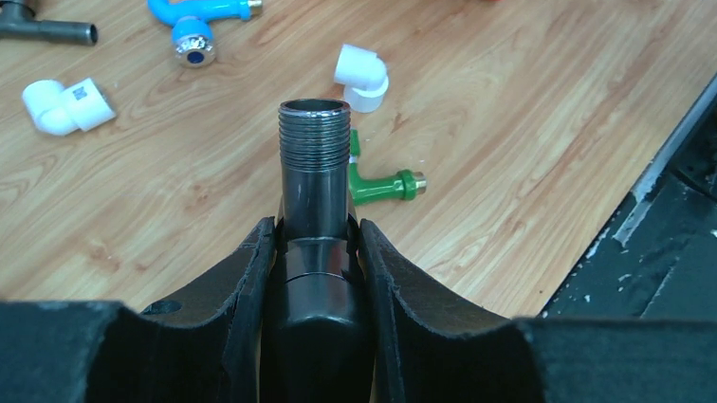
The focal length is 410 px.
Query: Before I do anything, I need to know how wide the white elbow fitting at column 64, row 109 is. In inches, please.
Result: 2.3 inches.
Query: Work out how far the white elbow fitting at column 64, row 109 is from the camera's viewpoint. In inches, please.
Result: 13.0 inches.
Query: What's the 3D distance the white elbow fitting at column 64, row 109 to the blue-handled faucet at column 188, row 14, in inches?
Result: 5.4 inches.
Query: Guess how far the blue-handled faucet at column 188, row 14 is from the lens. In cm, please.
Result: 37.8 centimetres.
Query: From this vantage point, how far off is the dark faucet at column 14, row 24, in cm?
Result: 36.8 centimetres.
